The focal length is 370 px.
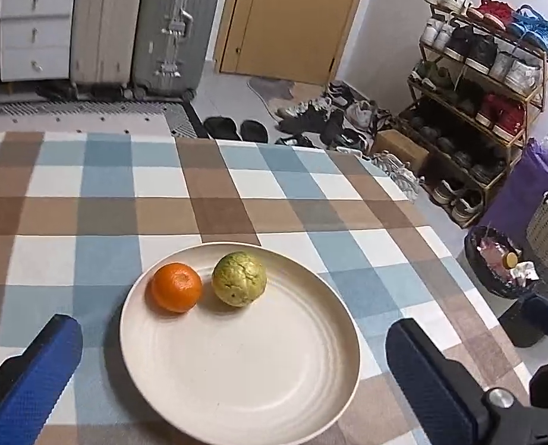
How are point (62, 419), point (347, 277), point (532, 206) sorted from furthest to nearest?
1. point (532, 206)
2. point (347, 277)
3. point (62, 419)

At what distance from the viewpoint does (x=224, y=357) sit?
11.08 inches

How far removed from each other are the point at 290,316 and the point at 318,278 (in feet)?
0.146

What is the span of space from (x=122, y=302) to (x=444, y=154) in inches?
65.84

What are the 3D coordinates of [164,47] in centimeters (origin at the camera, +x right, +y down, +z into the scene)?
(-49.2, -81.5, 150.6)

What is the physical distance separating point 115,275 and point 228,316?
110 millimetres

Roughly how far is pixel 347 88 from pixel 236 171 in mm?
2118

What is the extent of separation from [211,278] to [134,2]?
152.2cm

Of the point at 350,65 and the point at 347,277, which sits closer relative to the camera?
the point at 347,277

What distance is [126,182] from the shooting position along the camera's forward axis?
417 millimetres

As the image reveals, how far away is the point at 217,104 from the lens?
1.855 metres

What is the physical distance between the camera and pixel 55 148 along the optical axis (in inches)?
16.69

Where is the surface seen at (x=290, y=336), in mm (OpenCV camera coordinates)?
(16, 102, 315)

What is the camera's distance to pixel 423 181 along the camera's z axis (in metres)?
1.737

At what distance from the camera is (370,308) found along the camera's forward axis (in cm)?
37.7

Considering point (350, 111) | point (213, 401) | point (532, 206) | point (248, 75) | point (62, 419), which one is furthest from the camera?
point (248, 75)

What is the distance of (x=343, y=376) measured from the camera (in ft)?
0.938

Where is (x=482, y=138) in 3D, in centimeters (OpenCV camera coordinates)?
(105.3, -40.3, 157.7)

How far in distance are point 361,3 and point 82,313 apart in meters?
2.756

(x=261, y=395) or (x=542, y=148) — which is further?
(x=542, y=148)

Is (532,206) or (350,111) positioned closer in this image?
(532,206)

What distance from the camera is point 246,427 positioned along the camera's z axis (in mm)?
239

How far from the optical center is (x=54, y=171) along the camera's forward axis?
0.391 m
